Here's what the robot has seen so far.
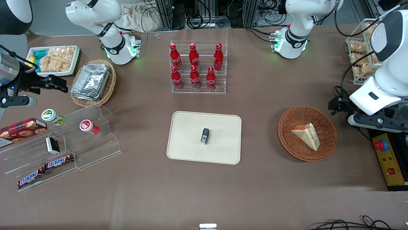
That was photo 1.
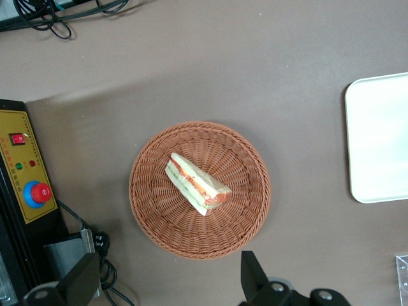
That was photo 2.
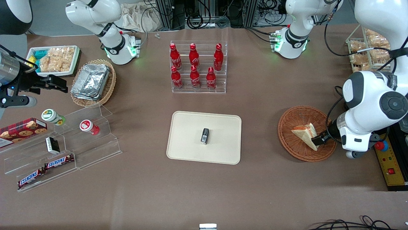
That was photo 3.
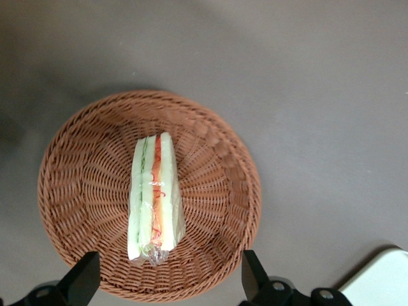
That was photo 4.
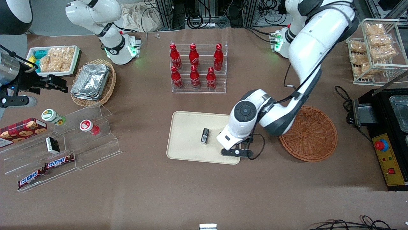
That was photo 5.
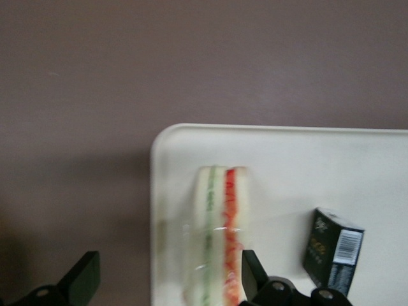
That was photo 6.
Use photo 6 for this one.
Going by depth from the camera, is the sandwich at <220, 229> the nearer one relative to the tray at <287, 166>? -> yes
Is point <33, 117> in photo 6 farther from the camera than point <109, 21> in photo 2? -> no
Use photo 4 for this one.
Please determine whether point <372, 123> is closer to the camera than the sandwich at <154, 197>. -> no
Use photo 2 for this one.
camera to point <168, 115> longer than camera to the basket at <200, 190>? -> yes
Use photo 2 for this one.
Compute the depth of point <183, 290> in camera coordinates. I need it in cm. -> about 59.7 cm
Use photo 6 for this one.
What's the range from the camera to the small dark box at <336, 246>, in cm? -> about 22.5 cm
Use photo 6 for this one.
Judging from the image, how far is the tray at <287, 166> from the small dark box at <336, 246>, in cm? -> about 9.1 cm
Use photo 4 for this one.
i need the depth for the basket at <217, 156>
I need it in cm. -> about 35.1 cm
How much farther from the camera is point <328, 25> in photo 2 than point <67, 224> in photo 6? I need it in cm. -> 23.3 cm
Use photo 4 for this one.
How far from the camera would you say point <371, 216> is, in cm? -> about 37.9 cm
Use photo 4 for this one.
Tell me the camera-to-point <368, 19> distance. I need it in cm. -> about 32.9 cm
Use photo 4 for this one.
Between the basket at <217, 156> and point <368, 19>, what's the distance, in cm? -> about 27.3 cm
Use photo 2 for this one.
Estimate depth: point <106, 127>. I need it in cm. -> about 56.4 cm
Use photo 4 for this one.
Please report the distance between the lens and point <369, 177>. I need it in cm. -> about 36.8 cm
